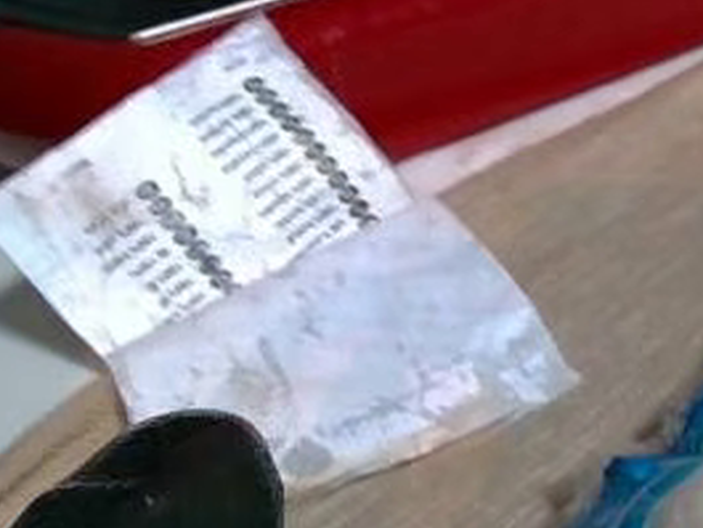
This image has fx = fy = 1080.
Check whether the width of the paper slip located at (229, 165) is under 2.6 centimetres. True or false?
False.
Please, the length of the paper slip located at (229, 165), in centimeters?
Estimated 7.2 centimetres.
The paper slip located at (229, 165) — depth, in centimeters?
Estimated at 22.3 centimetres.
